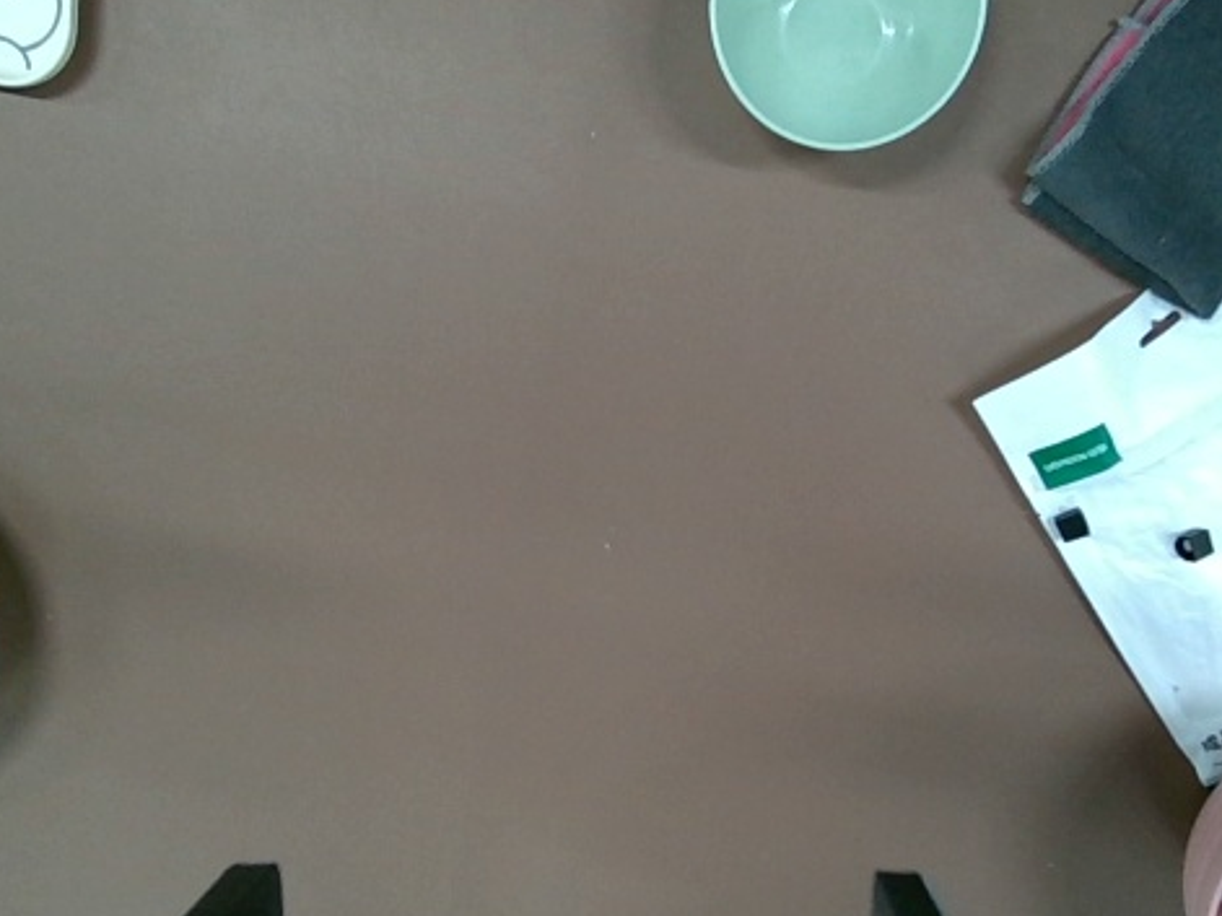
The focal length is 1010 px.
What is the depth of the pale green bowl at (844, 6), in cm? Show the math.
Physical span ≈ 12.0 cm
Edges: (712, 27), (982, 27)
Span in pixels = 982 − 712 = 270 px
Distance from the camera = focal length × physical span ÷ span in pixels = 1010 × 12.0 ÷ 270 = 44.9 cm
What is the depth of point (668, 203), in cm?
50.8
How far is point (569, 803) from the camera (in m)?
0.592
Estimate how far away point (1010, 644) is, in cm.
55.6
